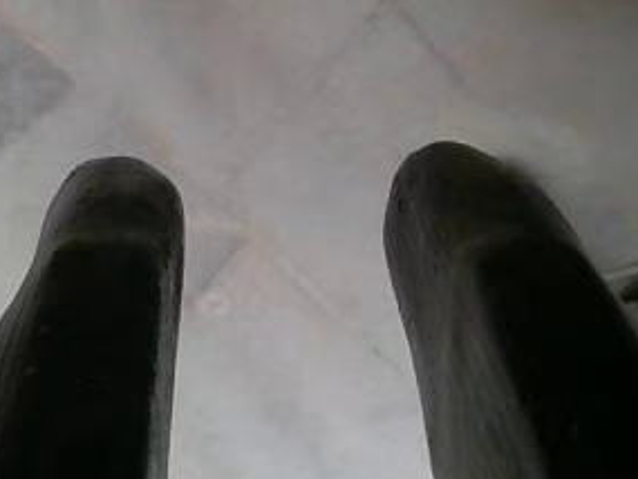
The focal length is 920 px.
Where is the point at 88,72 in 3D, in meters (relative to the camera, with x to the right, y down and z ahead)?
(-0.181, -0.130, 0.690)

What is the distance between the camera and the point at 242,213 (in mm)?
691

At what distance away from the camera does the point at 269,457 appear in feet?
2.346

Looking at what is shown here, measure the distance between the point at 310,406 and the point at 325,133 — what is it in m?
0.207

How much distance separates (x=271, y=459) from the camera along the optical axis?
715 mm

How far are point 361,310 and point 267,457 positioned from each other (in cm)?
13.7

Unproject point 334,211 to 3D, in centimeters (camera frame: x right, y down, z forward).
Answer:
(1.0, -2.2, 68.3)

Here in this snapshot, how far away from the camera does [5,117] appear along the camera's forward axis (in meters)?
0.704

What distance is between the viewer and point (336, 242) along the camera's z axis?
2.251 ft

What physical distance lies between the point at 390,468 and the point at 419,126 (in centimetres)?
25.6

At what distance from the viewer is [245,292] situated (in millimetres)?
699

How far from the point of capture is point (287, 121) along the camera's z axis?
67.8 centimetres

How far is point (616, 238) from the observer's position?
0.665 m

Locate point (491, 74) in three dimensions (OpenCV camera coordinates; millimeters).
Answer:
(122, -119, 658)

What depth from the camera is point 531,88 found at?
25.85 inches
